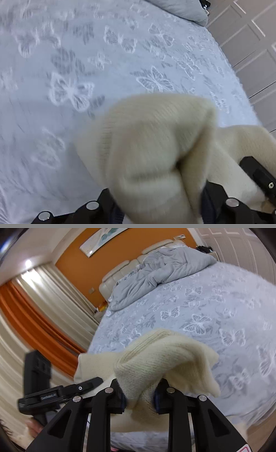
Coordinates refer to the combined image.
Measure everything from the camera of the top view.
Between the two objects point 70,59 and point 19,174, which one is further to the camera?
point 70,59

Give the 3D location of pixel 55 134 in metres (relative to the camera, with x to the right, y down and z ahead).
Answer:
(-0.161, 0.039, 0.303)

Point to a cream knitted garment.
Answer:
[159, 158]

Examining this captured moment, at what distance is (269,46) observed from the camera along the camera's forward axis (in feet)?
4.085

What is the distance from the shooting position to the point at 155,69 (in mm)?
568

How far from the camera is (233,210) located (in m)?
0.061

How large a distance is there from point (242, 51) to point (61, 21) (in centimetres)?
178.2

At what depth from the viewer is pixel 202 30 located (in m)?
1.129

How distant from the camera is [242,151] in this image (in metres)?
0.142

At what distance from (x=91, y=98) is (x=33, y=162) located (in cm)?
19.9

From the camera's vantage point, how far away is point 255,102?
4.664 feet

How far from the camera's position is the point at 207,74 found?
760 millimetres

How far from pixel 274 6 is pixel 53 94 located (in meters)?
2.088

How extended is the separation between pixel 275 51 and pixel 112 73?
164.2 centimetres

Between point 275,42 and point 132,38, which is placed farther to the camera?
point 275,42

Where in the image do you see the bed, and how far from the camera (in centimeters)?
[50,72], 37.2 centimeters

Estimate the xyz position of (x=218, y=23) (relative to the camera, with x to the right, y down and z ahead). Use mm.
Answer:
(979, -1165, 1823)

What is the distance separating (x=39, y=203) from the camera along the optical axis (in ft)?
0.760
